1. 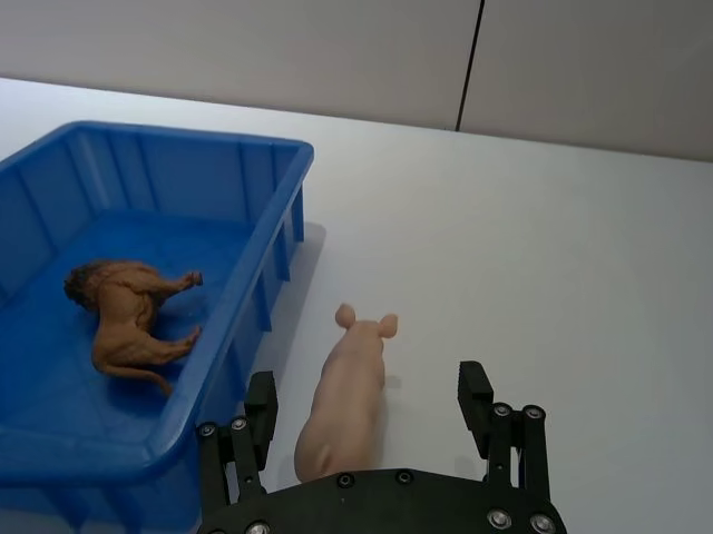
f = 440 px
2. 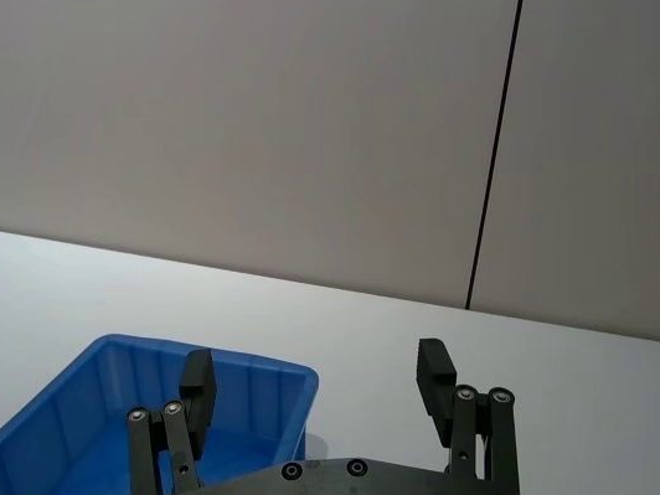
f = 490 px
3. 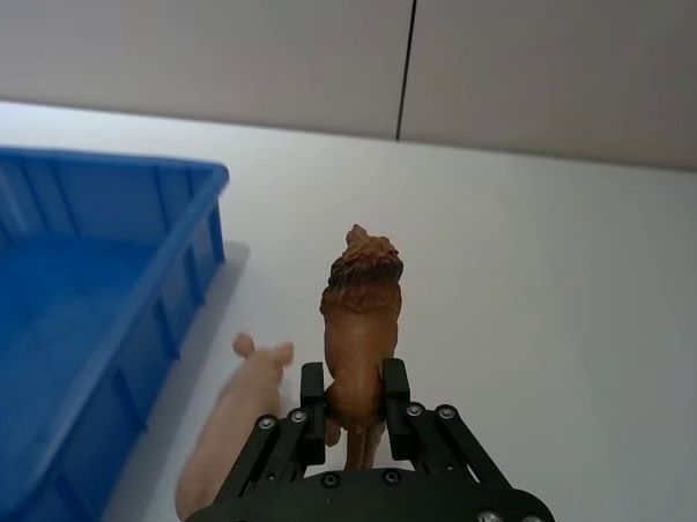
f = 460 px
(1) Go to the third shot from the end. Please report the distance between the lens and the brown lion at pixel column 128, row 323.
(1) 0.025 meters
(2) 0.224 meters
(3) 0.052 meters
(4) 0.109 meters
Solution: (2) 0.224 meters
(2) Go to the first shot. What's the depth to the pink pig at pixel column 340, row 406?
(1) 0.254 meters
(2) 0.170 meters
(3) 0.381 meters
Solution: (2) 0.170 meters
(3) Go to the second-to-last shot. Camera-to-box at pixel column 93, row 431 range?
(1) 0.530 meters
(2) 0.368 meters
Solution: (2) 0.368 meters
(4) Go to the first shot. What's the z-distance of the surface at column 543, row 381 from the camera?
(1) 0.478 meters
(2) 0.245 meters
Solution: (2) 0.245 meters
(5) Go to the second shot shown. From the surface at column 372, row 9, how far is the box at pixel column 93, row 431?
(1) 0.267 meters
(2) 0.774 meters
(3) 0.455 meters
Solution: (3) 0.455 meters
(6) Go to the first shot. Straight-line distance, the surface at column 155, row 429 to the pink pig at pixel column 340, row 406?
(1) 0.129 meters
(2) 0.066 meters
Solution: (2) 0.066 meters
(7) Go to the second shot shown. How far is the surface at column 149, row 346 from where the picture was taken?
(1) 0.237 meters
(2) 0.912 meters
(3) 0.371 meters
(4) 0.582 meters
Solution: (3) 0.371 meters
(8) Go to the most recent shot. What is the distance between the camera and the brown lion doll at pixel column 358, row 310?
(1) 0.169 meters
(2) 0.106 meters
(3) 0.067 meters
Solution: (1) 0.169 meters
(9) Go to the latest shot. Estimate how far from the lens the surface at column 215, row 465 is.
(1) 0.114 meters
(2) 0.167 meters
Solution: (2) 0.167 meters
